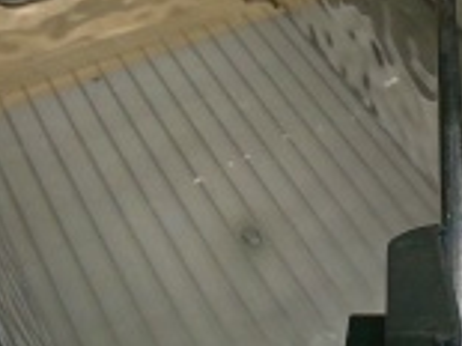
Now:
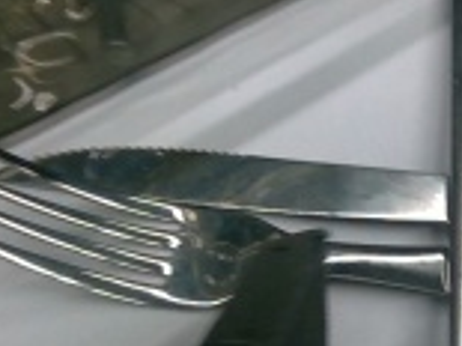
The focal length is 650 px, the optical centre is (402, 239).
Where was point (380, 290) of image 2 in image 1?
out of view
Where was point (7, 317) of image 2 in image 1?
out of view
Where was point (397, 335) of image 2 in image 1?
out of view
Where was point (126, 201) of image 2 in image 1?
out of view
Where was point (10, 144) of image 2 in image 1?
out of view
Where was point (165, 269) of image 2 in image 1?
out of view
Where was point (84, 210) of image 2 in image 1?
out of view
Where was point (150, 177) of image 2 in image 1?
out of view
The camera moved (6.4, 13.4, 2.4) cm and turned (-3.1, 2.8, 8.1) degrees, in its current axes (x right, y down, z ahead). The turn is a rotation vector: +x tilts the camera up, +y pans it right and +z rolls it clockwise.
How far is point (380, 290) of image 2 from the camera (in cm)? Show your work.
In image 1: out of view, so can't triangulate
Depth ≈ 13.6 cm
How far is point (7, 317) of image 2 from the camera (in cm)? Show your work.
In image 1: out of view, so can't triangulate
Depth ≈ 12.7 cm
